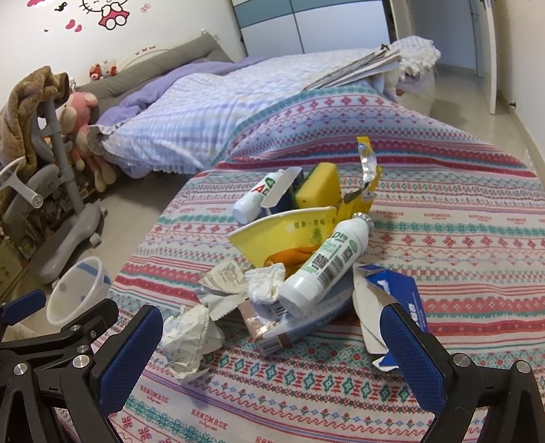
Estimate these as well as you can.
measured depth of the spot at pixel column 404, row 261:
10 in.
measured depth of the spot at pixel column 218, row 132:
25 in.
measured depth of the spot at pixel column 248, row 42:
91 in.
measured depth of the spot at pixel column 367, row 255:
11 in.
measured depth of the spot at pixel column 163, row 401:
8 in.
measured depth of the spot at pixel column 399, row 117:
13 in.
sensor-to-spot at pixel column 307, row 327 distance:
8 in.
